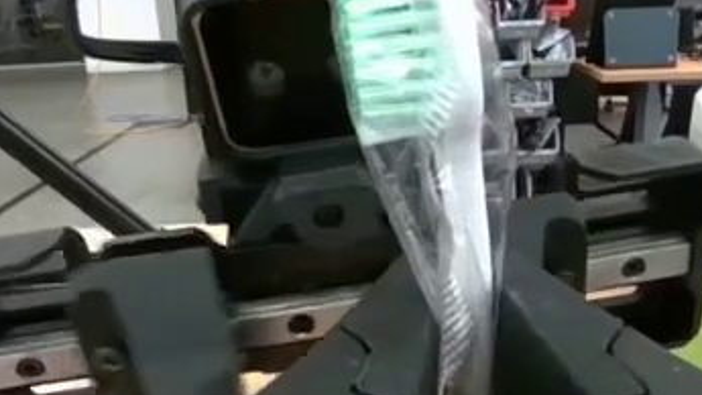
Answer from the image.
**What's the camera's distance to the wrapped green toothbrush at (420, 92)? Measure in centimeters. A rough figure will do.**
It's about 9 centimeters away.

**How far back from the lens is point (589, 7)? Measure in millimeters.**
It's roughly 2055 millimeters from the lens.

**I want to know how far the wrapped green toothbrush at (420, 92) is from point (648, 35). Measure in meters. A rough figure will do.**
Best guess: 2.17 meters.

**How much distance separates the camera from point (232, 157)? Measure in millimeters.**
158 millimeters from the camera.

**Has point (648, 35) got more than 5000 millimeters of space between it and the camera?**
No

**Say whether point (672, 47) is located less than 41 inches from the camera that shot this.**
No

